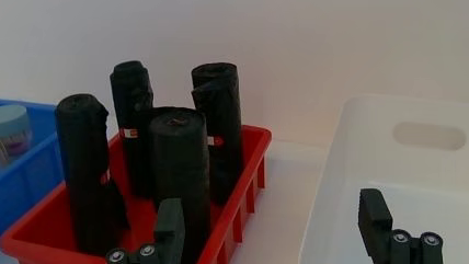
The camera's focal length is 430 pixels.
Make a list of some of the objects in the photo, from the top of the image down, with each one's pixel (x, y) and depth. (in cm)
black plastic bag roll: [215, 94]; 42.9 cm
black plastic bag roll: [133, 95]; 45.1 cm
black plastic bag roll: [98, 209]; 39.5 cm

